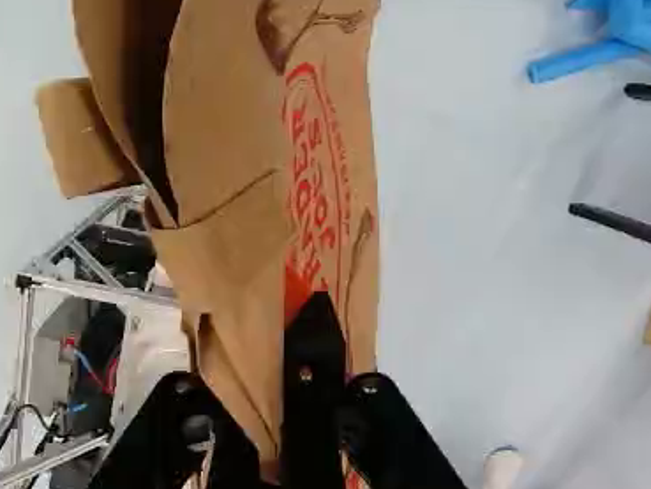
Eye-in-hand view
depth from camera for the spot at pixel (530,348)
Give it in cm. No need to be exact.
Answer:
That's 154 centimetres.
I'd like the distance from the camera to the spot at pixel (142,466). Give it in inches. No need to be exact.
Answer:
4 inches or so.
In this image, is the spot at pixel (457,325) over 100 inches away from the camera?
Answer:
No.
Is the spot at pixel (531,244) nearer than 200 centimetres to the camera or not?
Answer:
Yes.
